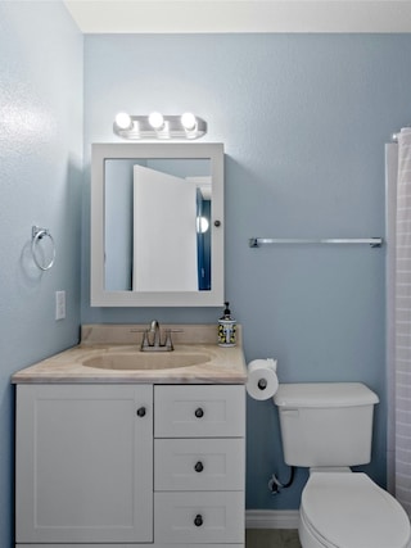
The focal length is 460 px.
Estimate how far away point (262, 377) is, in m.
1.821
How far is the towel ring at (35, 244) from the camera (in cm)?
171.1
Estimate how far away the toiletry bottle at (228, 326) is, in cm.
210.9
